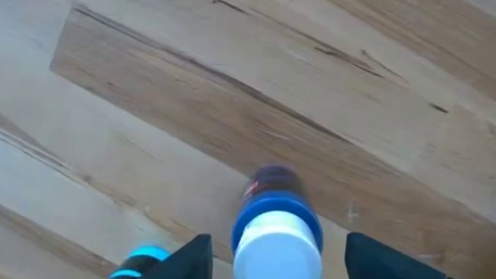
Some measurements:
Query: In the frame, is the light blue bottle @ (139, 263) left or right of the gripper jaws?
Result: left
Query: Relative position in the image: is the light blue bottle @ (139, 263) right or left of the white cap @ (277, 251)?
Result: left
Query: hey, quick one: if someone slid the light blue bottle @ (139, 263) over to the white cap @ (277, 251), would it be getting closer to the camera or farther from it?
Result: closer
